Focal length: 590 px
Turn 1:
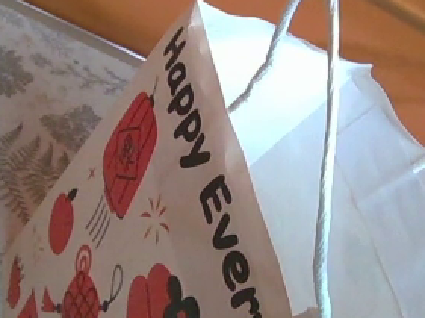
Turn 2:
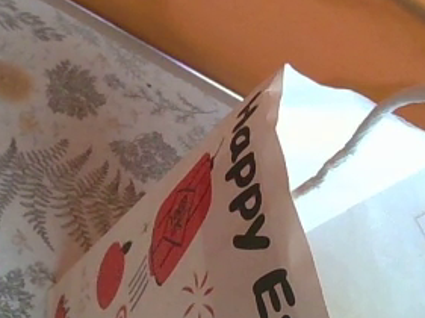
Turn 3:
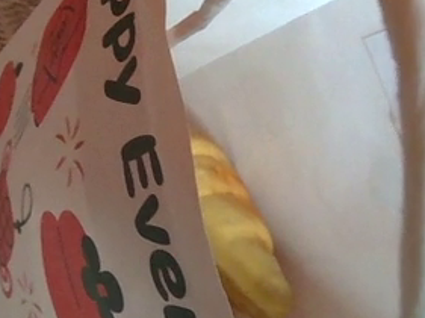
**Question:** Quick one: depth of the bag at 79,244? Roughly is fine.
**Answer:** 176 millimeters

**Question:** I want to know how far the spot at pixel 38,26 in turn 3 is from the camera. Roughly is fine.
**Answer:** 229 millimeters

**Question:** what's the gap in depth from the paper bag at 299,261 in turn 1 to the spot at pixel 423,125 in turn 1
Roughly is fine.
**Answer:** 418 millimeters

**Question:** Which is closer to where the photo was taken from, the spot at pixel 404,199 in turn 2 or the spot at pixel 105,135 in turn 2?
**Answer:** the spot at pixel 404,199 in turn 2

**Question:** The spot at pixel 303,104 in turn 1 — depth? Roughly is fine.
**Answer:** 328 millimeters

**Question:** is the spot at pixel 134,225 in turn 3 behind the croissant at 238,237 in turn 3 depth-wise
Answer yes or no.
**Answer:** no

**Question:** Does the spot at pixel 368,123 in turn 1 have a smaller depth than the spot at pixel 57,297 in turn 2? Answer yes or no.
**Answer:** yes

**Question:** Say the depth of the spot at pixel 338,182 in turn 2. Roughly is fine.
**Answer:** 313 millimeters

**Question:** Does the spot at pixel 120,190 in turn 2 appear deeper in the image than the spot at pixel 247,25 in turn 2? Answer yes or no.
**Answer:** no

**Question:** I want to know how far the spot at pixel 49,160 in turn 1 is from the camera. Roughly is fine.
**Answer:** 494 millimeters

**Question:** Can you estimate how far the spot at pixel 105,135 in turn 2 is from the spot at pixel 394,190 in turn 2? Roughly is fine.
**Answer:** 271 millimeters

